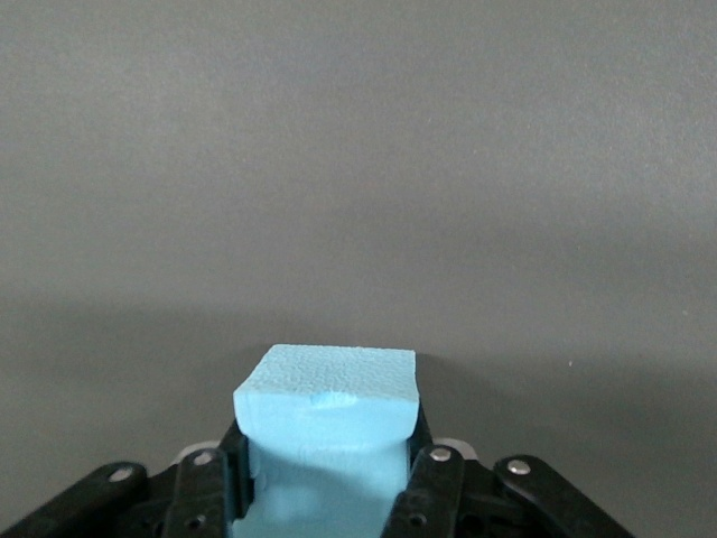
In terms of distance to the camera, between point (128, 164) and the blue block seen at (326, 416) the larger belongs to point (128, 164).
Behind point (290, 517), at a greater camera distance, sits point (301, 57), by forty-four millimetres.
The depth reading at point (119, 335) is two hundred millimetres.
